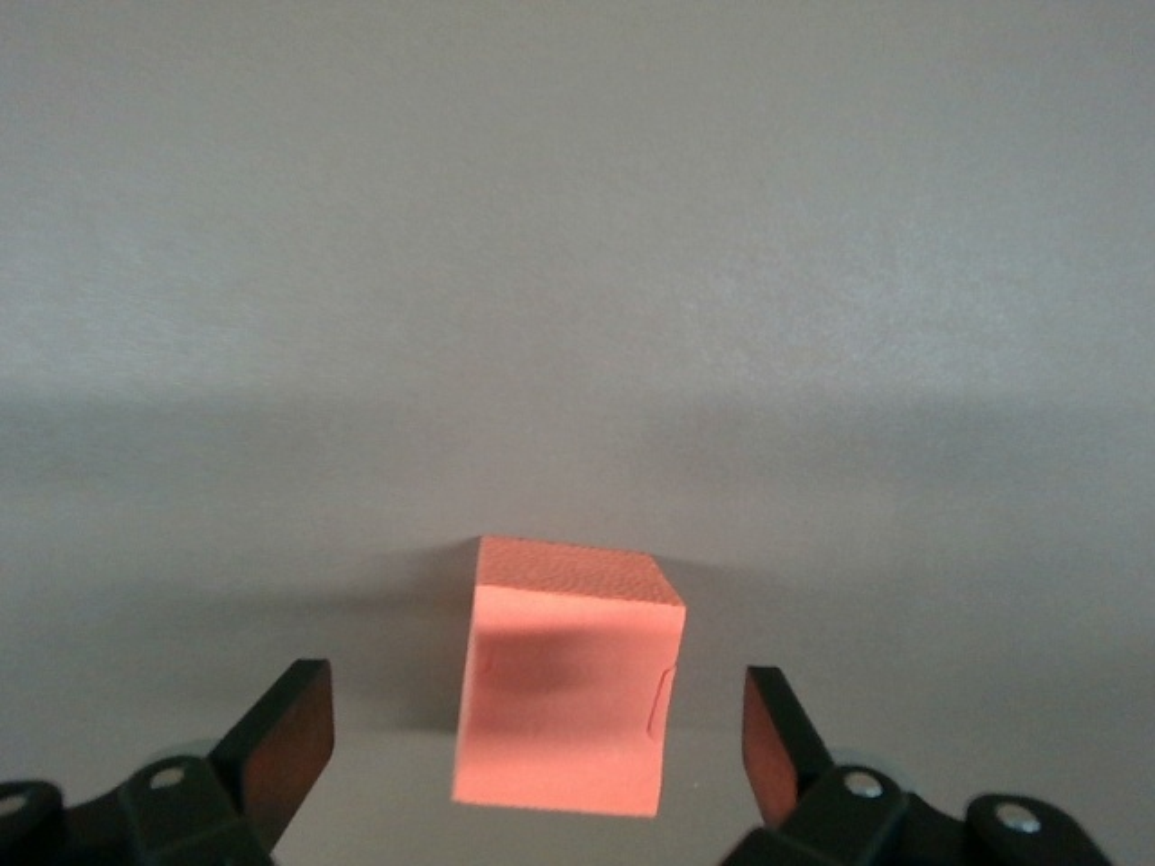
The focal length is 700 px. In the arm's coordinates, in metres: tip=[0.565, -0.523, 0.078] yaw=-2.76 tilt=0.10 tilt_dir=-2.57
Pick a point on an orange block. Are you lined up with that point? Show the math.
Orange block: pixel (574, 635)
Where the gripper would land: (536, 668)
Offset right in the image ≈ 0.011 m
Offset up in the image ≈ 0.008 m
Image right, in the arm's axes = (cos(yaw), sin(yaw)) = (cos(-2.76), sin(-2.76)) = (-0.928, -0.372)
Image up, in the arm's axes = (-sin(yaw), cos(yaw)) = (0.372, -0.928)
Move = offset right * image right + offset up * image up = 0.011 * (-0.928, -0.372) + 0.008 * (0.372, -0.928) = (-0.007, -0.012) m
Target = tip + move = (0.565, -0.523) + (-0.007, -0.012) = (0.558, -0.535) m
Distance to move = sqrt((-0.007)^2 + (-0.012)^2) = 0.014 m
Lined up (within 0.02 m)? 0.014 < 0.02, so yes
